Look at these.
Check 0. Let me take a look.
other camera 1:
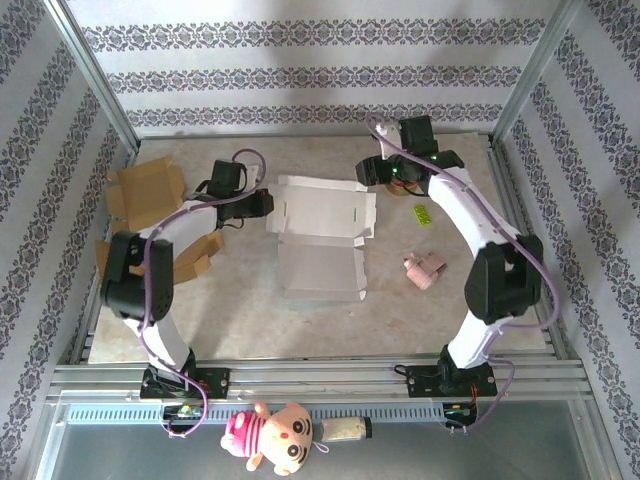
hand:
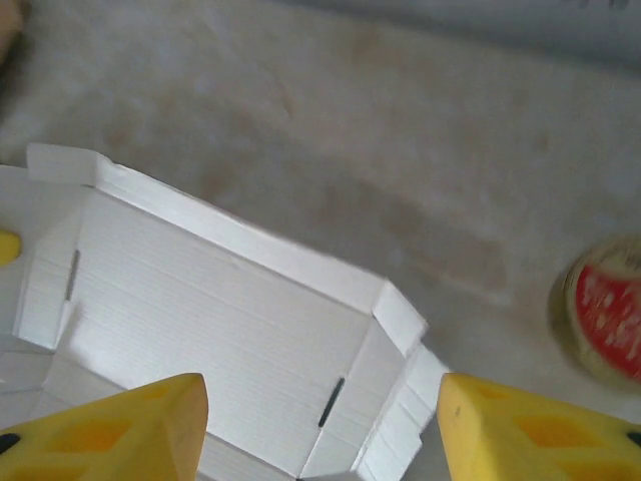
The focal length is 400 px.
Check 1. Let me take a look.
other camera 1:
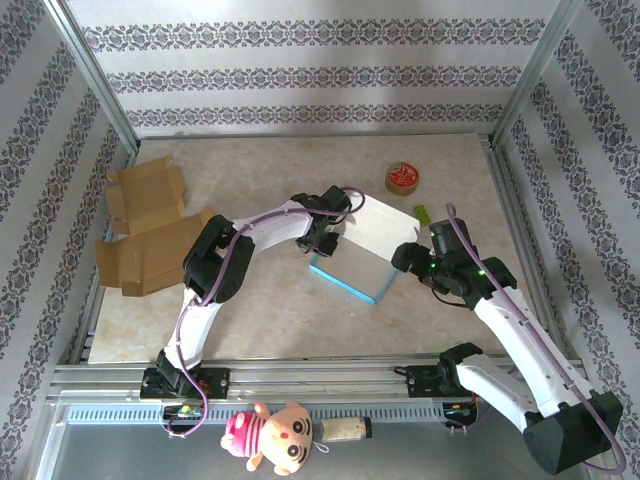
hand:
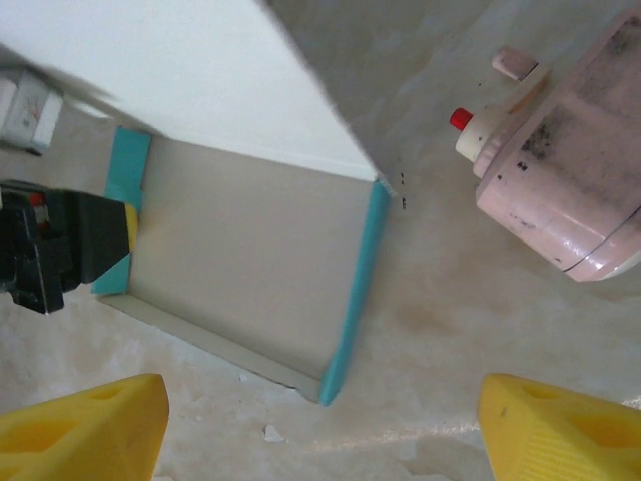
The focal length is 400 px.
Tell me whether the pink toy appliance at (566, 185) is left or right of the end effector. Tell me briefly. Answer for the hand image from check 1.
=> Easy: right.
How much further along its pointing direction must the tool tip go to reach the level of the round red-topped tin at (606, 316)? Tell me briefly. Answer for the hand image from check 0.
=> Approx. 4.7 in.
